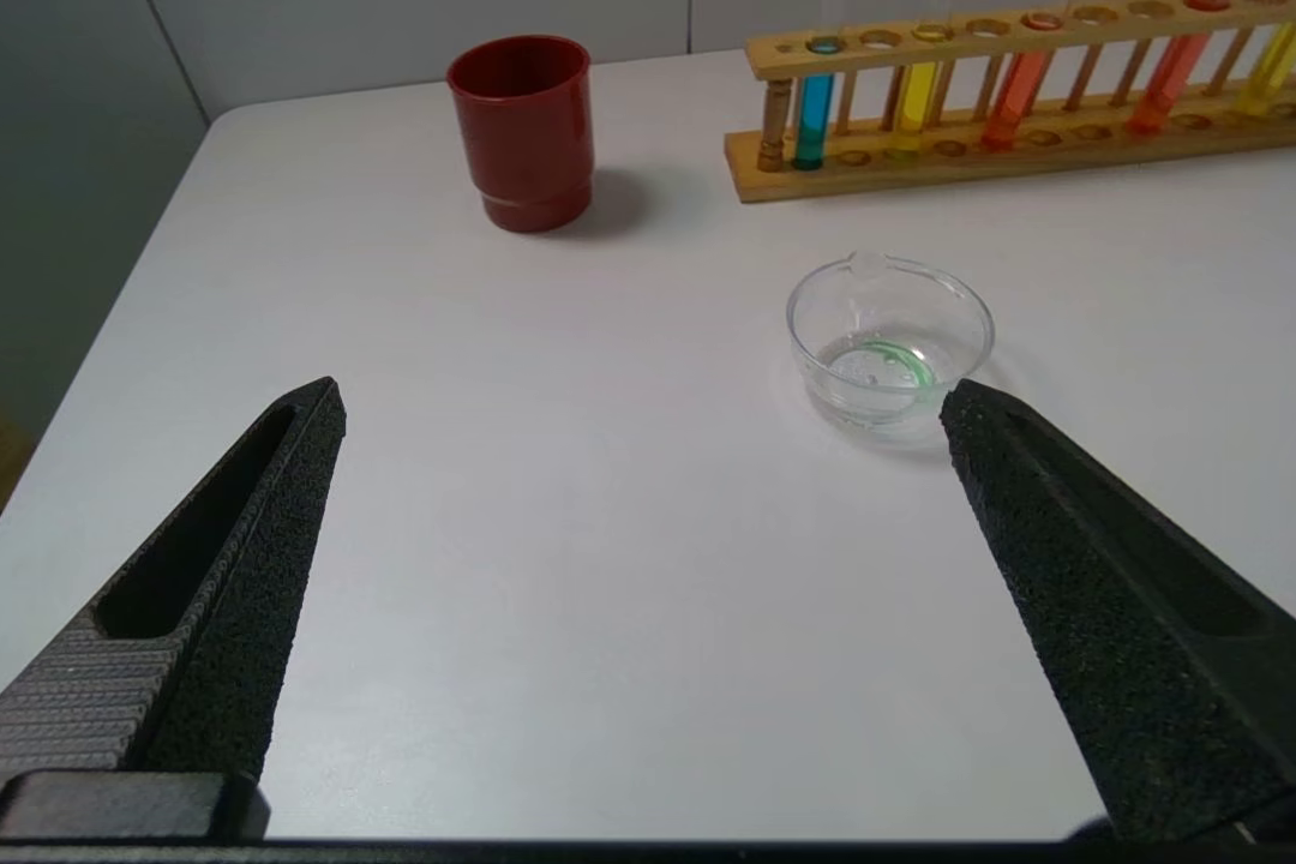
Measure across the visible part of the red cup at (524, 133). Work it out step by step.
Physical size: about 7.3 cm
Edges: (462, 135), (590, 131)
Size in pixels = sqrt((590 - 462)^2 + (135 - 131)^2) = 128 px
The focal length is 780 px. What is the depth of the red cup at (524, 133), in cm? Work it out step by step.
Depth = focal length * physical size / size in pixels = 780 * 7.3 / 128 = 44.5 cm
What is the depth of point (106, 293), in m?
0.81
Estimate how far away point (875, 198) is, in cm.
47.4
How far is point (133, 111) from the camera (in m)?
0.65
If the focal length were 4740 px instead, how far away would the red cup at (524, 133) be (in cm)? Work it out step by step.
Depth = focal length * physical size / size in pixels = 4740 * 7.3 / 128 = 270.3 cm
